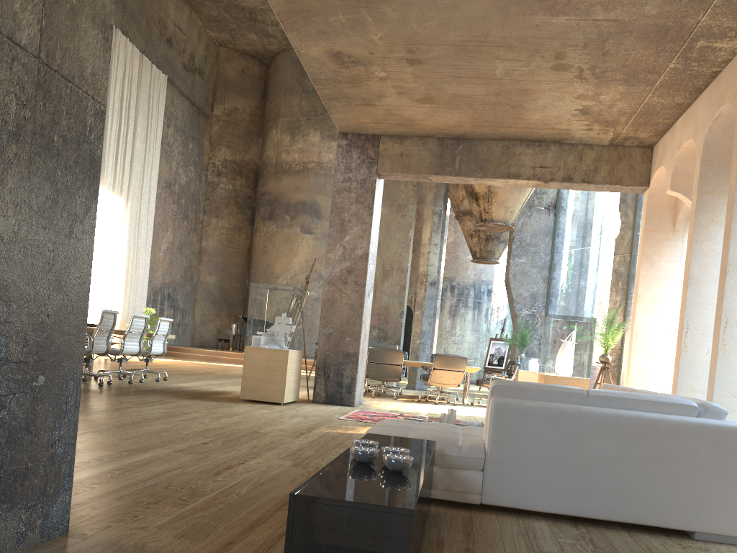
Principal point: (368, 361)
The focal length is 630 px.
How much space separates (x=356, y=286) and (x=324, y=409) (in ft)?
6.12

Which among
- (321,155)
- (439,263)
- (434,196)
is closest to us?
(434,196)

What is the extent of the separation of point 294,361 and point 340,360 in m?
0.77

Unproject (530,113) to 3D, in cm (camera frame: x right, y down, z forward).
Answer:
(195, -300, 763)

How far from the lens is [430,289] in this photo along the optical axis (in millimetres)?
14901

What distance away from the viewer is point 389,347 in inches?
1544

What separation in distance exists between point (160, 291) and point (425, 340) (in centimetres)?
1033

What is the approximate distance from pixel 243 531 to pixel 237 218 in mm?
22949

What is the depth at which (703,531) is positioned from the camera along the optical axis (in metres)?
3.25

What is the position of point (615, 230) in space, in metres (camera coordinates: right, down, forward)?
(6.29, -3.36, 16.10)

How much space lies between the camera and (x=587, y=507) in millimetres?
3329

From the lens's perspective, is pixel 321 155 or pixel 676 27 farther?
pixel 321 155

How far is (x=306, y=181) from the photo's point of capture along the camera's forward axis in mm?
22792

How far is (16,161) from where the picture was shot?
1.98 m

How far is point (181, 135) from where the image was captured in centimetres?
2123

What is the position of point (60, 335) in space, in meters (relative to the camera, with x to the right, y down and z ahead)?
(-1.11, -0.09, 2.28)

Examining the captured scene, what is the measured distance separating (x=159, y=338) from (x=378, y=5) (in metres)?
6.40

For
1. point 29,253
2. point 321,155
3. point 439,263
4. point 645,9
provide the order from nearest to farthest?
point 29,253, point 645,9, point 439,263, point 321,155

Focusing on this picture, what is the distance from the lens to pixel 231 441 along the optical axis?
4.98 meters

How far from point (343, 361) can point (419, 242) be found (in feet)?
47.5

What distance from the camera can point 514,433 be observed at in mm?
3385

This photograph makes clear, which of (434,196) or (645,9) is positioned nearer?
(645,9)
